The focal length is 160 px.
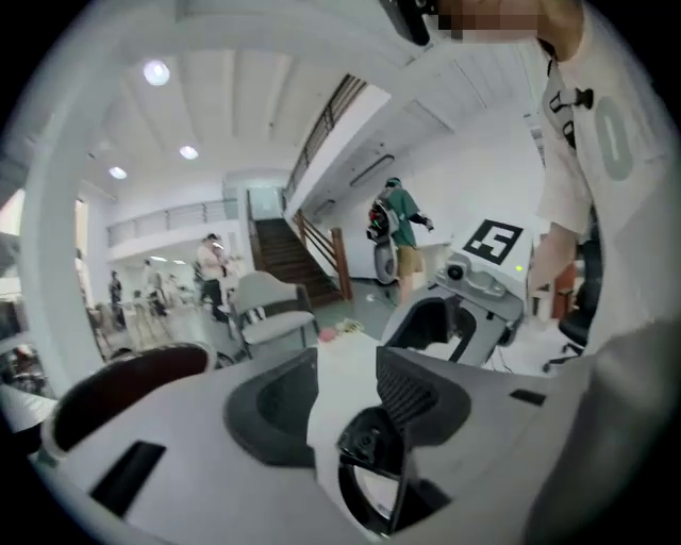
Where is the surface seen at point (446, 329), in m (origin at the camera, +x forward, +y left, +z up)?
(0.177, -0.129, -0.074)

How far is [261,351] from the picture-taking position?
1486 millimetres

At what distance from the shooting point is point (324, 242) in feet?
11.209

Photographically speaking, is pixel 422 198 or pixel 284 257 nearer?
pixel 422 198

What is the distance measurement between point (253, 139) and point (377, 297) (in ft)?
22.805

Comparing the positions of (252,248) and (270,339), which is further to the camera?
(252,248)

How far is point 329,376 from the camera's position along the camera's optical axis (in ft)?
1.237

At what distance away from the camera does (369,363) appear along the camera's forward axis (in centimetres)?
40.2

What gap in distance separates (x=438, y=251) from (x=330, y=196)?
331.0cm

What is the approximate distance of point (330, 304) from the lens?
9.271 ft

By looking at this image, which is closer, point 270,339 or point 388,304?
point 270,339

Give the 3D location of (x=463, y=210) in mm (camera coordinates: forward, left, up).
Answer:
(1975, -1759, 903)

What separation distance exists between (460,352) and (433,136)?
3262 millimetres

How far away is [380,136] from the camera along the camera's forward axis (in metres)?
2.112

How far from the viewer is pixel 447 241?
2.279m

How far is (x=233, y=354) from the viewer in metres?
1.390

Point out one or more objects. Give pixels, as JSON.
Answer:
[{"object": "grey chair", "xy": [272, 304]}, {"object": "lid", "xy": [372, 452]}]

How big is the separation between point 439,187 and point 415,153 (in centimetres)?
81.4
